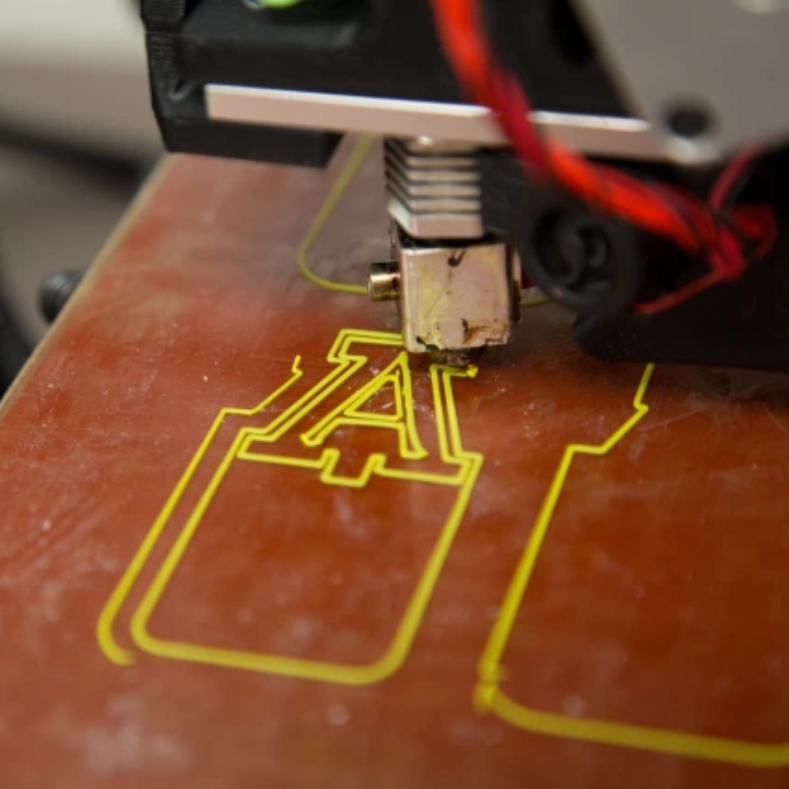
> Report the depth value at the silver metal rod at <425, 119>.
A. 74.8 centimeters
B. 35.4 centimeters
B.
